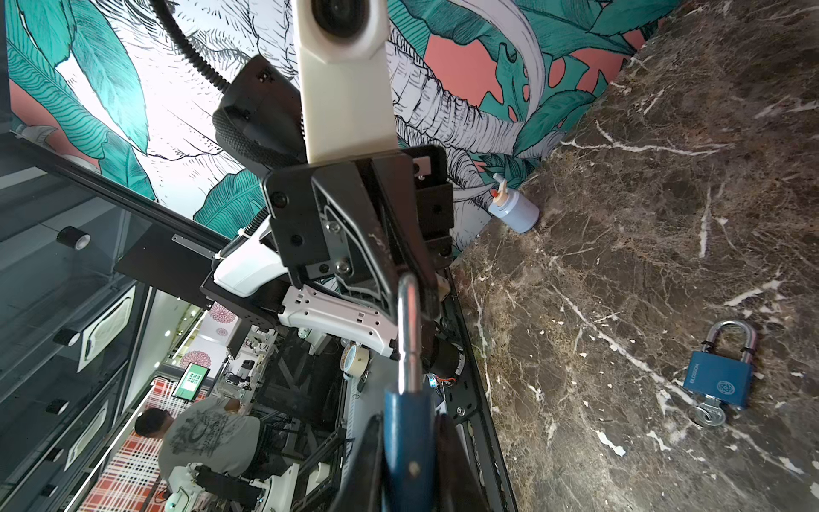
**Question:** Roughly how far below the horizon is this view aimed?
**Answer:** around 21 degrees

